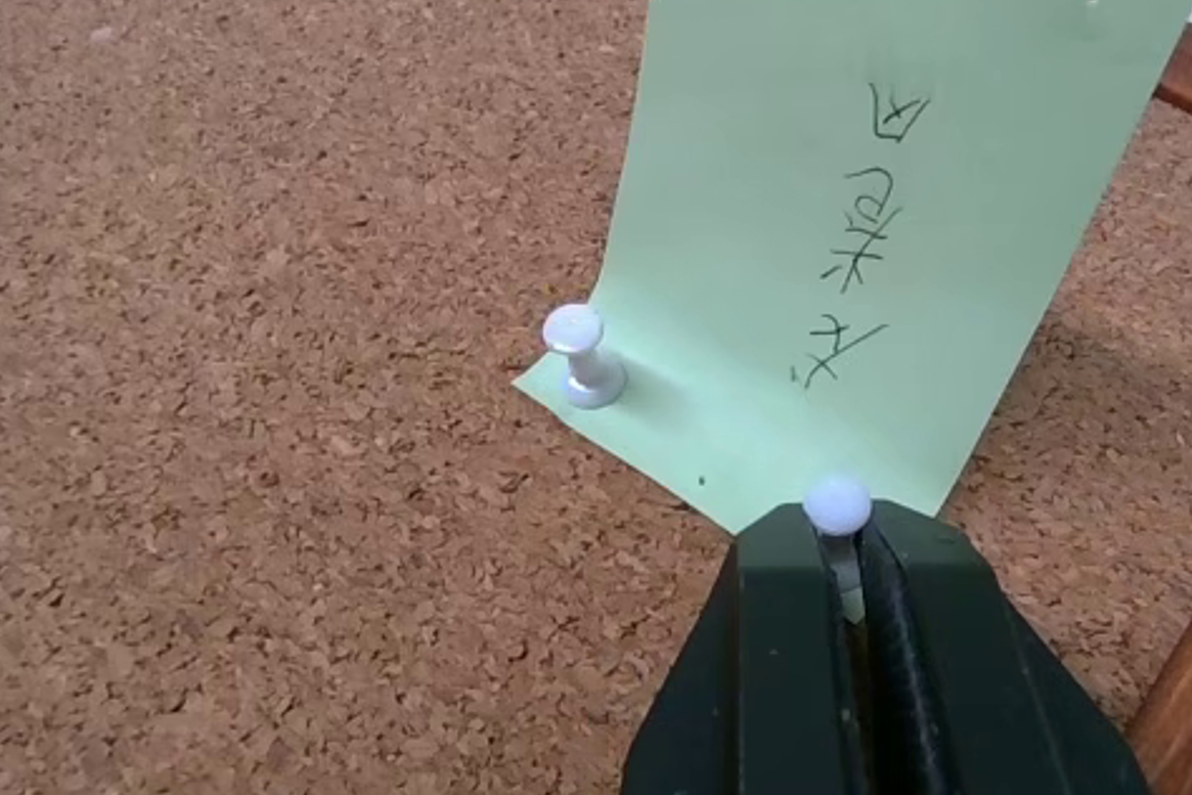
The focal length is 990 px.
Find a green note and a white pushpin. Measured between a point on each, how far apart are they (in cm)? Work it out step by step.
Green note: pixel (909, 49), depth ≈ 9.2 cm
White pushpin: pixel (574, 330), depth ≈ 10.9 cm
Gap across the image ≈ 4.2 cm
Depth gap = 10.9 - 9.2 = 1.7 cm
Distance = sqrt(gap across the image^2 + depth gap^2) = sqrt(4.2^2 + 1.7^2) = 4.5 cm
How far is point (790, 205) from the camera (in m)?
0.104
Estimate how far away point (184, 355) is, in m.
0.120
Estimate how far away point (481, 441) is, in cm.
11.5
